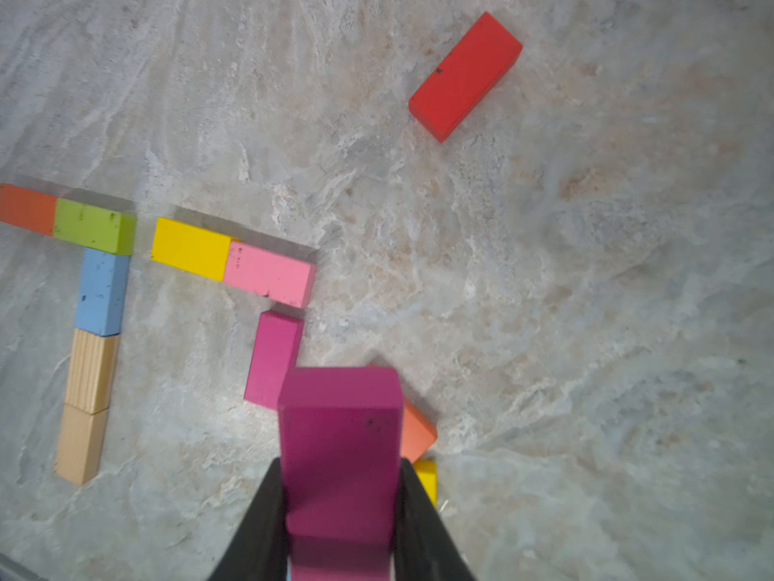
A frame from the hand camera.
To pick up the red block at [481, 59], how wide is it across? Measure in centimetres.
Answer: 3.2 cm.
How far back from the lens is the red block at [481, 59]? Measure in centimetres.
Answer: 19.4 cm.
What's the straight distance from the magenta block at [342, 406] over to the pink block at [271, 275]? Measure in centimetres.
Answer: 16.6 cm.
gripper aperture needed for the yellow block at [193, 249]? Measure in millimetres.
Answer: 31 mm.
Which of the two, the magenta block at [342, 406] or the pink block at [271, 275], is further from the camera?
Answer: The pink block.
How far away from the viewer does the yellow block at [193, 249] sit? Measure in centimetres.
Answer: 23.5 cm.
